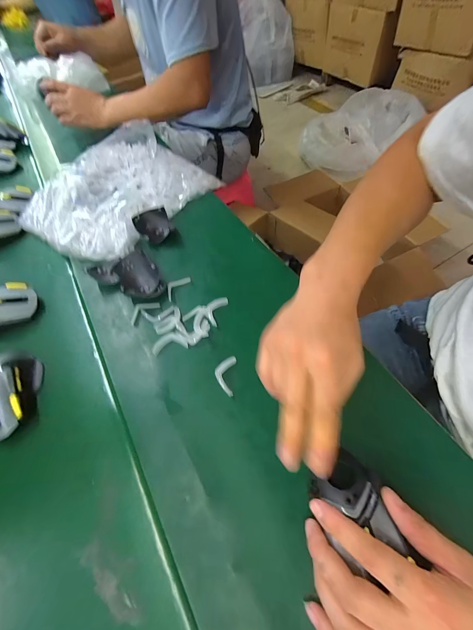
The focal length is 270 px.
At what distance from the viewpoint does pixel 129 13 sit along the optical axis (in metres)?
0.670

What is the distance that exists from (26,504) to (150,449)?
18.95 inches

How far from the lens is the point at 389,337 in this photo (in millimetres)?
432

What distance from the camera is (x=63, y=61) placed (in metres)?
0.854

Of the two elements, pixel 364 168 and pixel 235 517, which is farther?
pixel 364 168

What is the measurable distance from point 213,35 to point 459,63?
1.590 meters

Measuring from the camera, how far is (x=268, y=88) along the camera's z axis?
2176mm

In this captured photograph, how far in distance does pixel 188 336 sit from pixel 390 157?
33.7 cm

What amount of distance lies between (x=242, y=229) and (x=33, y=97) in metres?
0.832

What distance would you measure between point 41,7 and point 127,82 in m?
0.725

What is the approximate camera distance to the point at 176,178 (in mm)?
527

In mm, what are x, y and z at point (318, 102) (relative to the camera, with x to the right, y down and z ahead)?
(659, -1699, 2137)

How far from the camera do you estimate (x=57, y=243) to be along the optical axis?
0.455 meters

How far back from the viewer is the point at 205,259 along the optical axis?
0.448 m

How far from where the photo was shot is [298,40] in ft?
6.630

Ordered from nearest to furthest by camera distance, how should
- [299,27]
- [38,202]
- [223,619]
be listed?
[223,619] → [38,202] → [299,27]

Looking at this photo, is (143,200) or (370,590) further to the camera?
(143,200)

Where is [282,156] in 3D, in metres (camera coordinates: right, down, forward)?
(0.302, -1.054, 1.773)

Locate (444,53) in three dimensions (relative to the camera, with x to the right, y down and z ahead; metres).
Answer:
(1.078, -1.355, 1.383)

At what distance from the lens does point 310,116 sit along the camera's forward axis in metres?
2.126

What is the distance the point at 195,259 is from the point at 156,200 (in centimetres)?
15.9

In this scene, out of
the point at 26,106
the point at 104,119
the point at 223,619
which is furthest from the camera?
the point at 26,106

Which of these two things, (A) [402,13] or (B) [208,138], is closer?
(B) [208,138]
